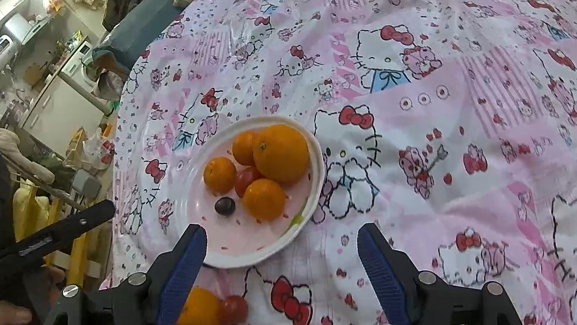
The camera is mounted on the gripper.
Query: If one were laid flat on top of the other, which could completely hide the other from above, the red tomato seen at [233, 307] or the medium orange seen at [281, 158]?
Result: the medium orange
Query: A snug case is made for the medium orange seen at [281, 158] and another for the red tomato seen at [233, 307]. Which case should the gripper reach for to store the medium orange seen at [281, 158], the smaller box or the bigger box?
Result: the bigger box
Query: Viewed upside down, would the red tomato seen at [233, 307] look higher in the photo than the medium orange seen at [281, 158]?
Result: yes
